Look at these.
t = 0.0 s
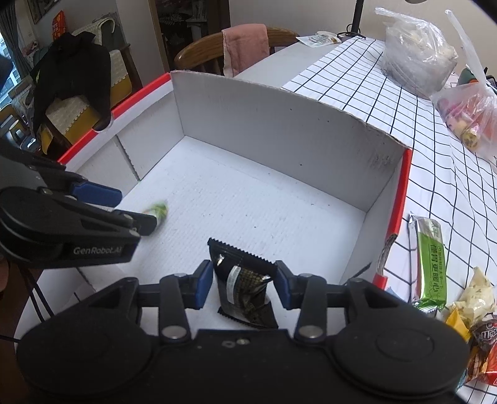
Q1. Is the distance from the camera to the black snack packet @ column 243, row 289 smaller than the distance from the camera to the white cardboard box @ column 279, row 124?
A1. Yes

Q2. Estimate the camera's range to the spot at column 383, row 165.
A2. About 18.7 cm

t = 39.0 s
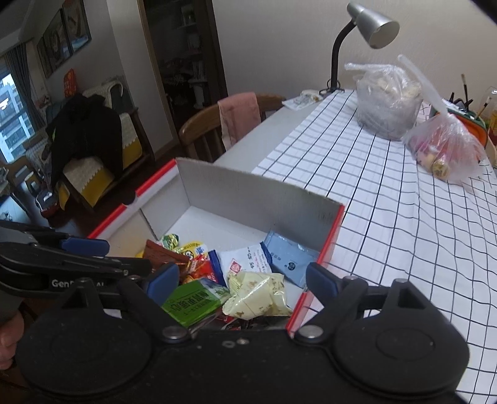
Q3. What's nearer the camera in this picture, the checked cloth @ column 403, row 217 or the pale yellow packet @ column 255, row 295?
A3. The pale yellow packet

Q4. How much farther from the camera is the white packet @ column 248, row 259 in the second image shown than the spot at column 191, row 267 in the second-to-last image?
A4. 6.8 cm

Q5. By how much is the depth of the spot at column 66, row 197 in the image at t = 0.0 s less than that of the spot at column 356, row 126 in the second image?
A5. 51.5 cm

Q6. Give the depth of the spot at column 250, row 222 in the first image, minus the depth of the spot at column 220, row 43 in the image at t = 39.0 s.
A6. -75.6 cm

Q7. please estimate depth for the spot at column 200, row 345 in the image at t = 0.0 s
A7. About 5.2 cm

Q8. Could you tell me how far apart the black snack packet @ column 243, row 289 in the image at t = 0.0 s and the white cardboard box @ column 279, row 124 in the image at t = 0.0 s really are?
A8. About 17.3 cm

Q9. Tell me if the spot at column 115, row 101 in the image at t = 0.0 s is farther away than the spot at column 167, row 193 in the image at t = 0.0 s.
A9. Yes

